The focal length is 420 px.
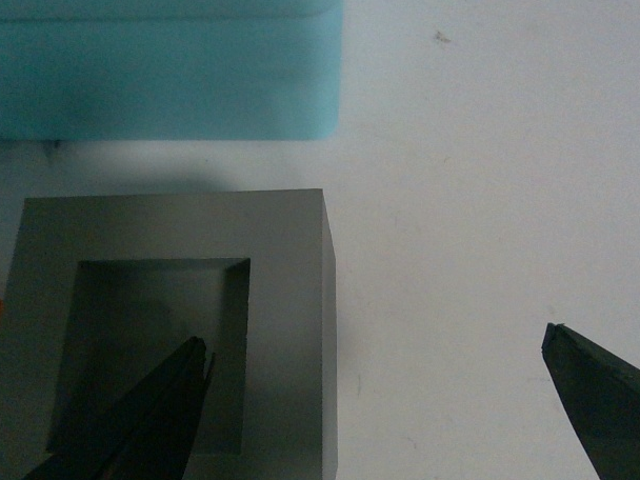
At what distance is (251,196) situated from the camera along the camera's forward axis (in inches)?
4.61

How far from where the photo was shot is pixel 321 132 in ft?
0.670

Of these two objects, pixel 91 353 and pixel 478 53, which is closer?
pixel 91 353

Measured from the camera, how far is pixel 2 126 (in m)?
0.206

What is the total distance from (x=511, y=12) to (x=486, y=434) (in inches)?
8.60

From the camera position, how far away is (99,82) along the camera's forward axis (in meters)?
0.163

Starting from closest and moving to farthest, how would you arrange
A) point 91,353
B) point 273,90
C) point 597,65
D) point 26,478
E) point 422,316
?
point 26,478 < point 91,353 < point 273,90 < point 422,316 < point 597,65

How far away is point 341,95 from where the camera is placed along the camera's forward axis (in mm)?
222

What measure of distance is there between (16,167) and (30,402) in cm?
16.7

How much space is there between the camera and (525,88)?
0.216m

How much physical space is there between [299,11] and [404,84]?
0.113 metres

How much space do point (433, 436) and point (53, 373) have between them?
0.141 metres

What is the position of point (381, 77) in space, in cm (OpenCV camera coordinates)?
(3.3, -8.7, 22.4)

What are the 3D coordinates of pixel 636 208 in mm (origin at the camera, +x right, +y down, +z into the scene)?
(148, -15, 194)

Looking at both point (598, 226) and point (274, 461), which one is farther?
point (598, 226)

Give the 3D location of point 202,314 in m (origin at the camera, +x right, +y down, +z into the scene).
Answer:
(-0.033, 0.021, 0.119)

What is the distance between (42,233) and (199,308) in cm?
4.9

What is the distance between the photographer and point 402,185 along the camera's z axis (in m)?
0.205

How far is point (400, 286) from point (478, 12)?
16.2 centimetres

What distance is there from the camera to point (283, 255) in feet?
0.365

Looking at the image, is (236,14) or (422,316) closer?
(236,14)

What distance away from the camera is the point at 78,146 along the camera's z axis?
0.222 m

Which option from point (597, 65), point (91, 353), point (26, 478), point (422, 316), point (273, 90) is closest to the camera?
point (26, 478)
